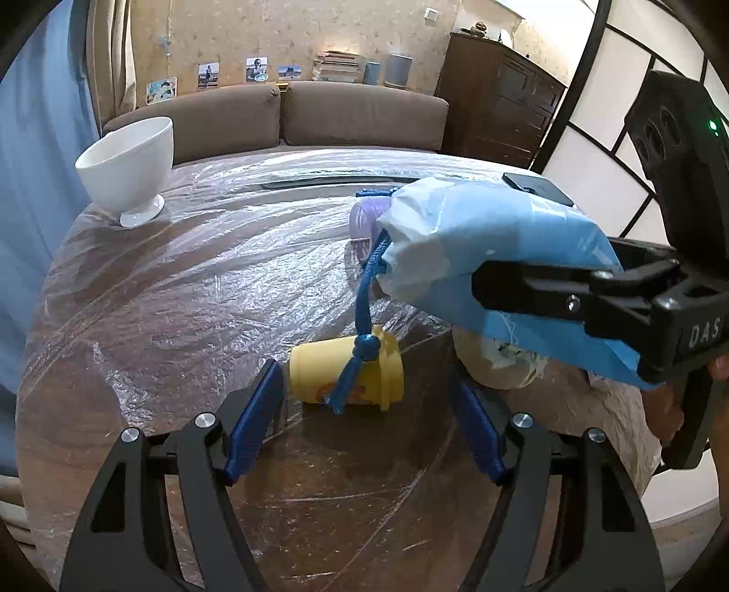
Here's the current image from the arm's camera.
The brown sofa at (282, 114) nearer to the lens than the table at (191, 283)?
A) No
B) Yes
A
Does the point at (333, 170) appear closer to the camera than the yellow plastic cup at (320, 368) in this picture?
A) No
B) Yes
A
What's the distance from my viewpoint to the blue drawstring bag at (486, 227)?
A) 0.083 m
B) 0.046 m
A
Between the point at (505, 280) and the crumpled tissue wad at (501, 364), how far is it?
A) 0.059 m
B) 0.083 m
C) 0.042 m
A
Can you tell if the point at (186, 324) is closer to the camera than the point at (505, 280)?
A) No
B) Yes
A
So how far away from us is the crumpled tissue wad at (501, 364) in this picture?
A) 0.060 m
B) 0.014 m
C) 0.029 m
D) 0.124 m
D
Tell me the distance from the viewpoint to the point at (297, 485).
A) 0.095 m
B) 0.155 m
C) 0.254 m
A
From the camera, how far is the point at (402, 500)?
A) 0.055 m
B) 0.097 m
B
